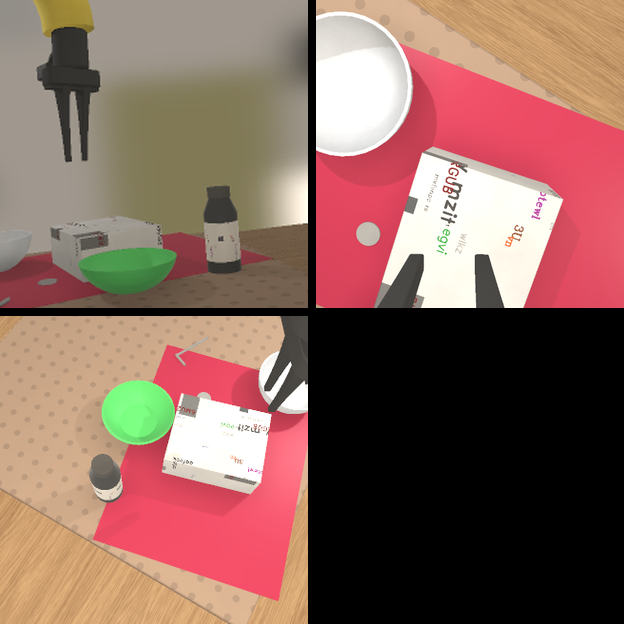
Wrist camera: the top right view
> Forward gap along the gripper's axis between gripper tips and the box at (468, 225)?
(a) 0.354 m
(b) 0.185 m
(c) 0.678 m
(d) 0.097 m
d
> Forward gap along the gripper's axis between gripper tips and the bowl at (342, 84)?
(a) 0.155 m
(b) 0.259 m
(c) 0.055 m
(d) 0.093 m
a
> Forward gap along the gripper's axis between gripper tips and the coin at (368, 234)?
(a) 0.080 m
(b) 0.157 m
b
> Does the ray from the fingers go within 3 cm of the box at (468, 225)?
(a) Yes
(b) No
a
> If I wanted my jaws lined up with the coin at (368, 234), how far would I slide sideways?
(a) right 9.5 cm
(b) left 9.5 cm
b
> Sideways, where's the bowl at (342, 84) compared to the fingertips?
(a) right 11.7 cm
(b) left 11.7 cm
b
